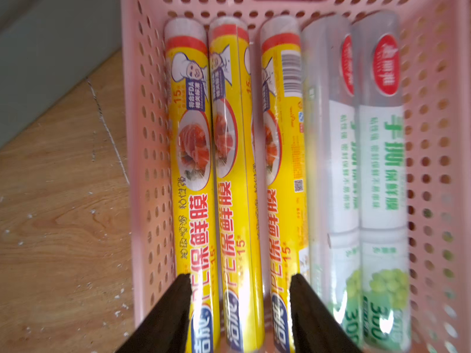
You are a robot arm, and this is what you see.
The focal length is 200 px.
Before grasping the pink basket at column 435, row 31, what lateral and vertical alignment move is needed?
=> 16.6 cm right / 11.1 cm up
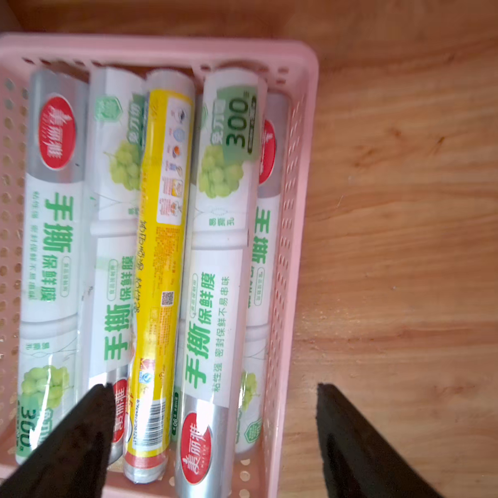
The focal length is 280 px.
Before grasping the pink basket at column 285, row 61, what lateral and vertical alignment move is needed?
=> 4.4 cm right / 10.8 cm up
